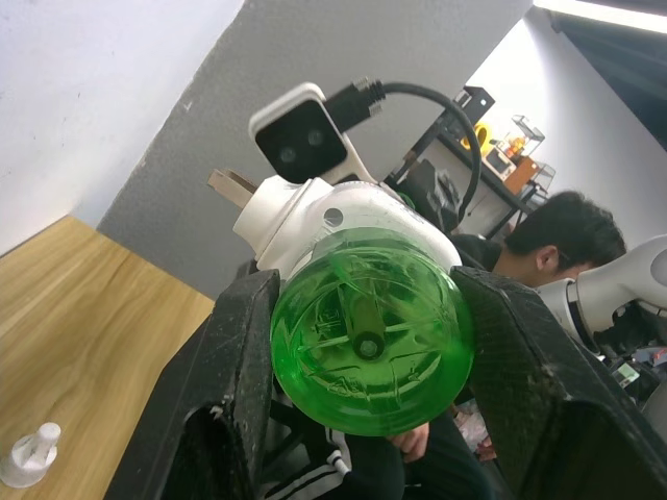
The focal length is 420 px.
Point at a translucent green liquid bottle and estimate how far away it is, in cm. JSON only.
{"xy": [371, 325], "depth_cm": 9.2}
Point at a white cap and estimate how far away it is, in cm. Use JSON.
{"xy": [33, 453], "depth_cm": 25.2}
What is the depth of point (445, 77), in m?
0.65
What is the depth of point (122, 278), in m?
0.47
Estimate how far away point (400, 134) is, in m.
0.67
